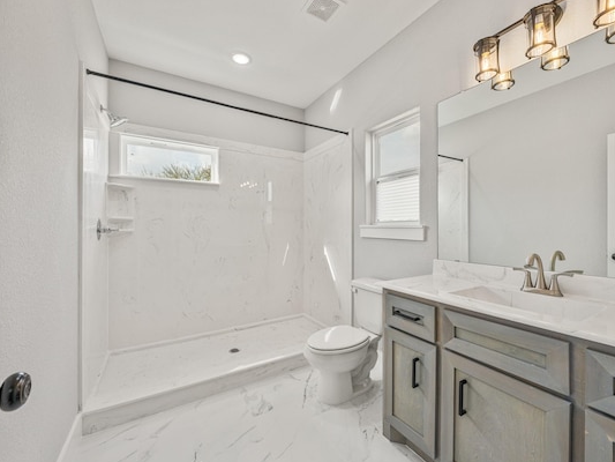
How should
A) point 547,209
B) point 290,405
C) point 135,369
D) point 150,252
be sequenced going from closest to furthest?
point 547,209, point 290,405, point 135,369, point 150,252

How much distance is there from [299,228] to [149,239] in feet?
5.03

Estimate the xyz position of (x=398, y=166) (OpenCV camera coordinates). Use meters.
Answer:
(0.73, -0.51, 2.31)

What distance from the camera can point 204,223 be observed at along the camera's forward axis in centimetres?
302

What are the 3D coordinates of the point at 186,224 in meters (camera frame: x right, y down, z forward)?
(-1.16, -0.07, 2.93)

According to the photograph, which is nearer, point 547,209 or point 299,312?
point 547,209

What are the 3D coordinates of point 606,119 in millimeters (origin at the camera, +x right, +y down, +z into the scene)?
(1277, -476, 1199)

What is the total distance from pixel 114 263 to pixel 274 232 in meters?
1.50

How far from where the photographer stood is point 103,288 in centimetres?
240

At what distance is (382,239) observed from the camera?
2.39m

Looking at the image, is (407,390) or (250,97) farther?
(250,97)

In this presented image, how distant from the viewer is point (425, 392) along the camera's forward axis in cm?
137

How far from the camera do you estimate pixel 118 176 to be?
8.57ft

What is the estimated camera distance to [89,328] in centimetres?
190

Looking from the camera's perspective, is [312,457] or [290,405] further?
[290,405]

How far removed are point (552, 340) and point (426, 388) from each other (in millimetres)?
620

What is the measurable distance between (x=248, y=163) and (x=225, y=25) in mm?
1294

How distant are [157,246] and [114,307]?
1.99 feet

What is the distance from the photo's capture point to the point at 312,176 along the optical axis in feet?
11.0

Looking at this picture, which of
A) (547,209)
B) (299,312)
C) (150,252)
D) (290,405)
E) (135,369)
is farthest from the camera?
(299,312)

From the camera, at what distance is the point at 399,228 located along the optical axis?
2.19 meters

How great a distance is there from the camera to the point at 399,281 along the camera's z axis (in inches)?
65.6

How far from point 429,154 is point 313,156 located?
158 cm
